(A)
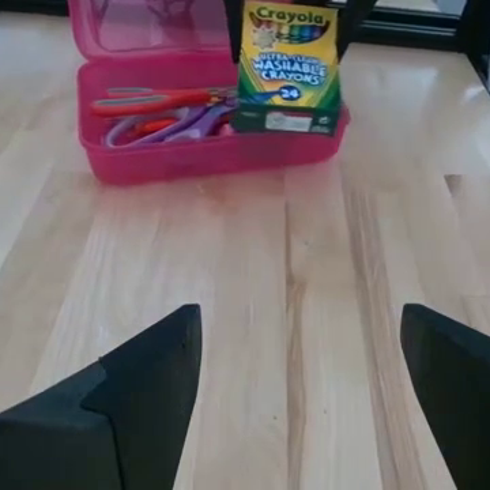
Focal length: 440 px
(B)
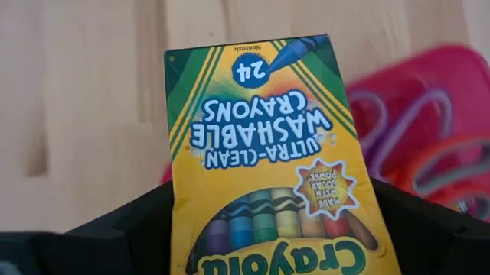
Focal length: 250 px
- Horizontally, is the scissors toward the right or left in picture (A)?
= left
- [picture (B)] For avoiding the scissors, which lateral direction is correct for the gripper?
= left
